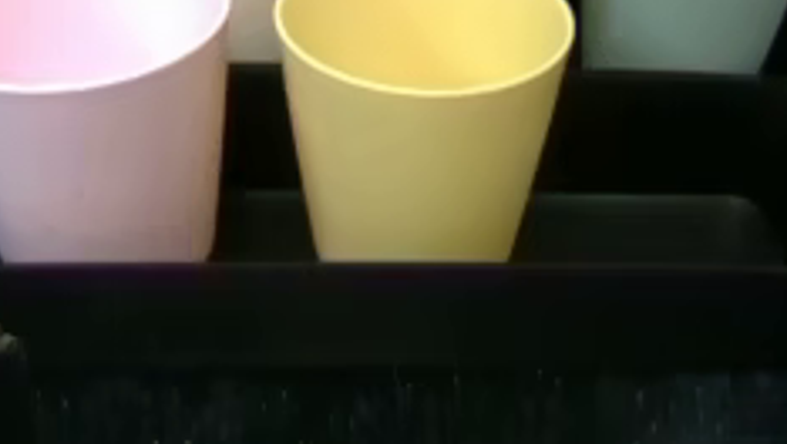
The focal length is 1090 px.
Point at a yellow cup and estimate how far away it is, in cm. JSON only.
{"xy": [428, 28], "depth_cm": 30.6}
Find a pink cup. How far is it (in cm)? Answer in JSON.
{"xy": [62, 38], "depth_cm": 28.8}
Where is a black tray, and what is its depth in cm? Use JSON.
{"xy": [771, 227], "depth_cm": 34.5}
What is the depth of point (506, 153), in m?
0.259
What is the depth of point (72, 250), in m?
0.264
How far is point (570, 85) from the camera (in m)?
0.335
